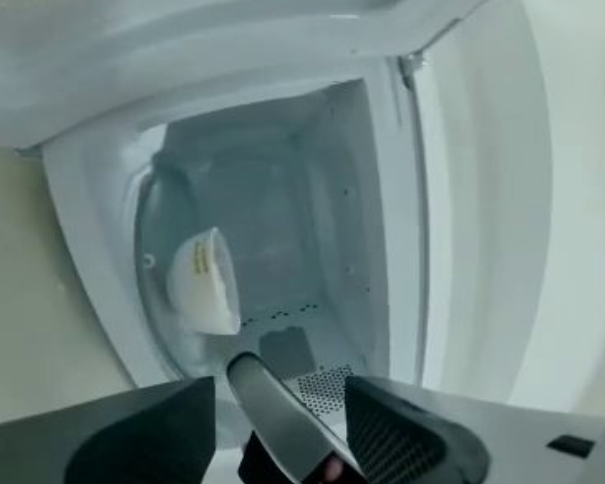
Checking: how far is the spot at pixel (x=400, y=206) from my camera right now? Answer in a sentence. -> The spot at pixel (x=400, y=206) is at a depth of 15.6cm.
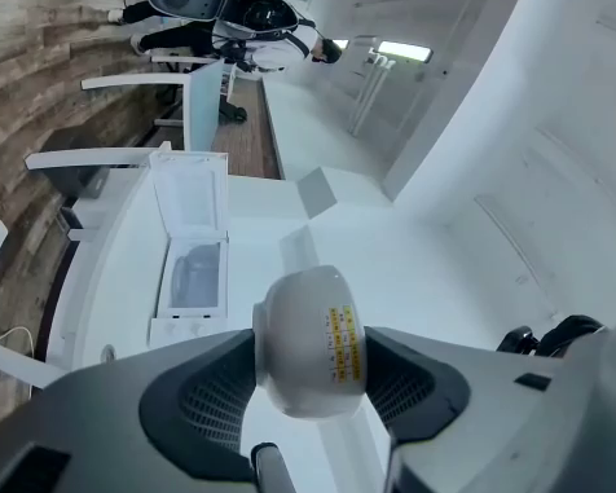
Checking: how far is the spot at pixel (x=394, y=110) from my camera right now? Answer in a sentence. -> The spot at pixel (x=394, y=110) is at a depth of 222.1cm.
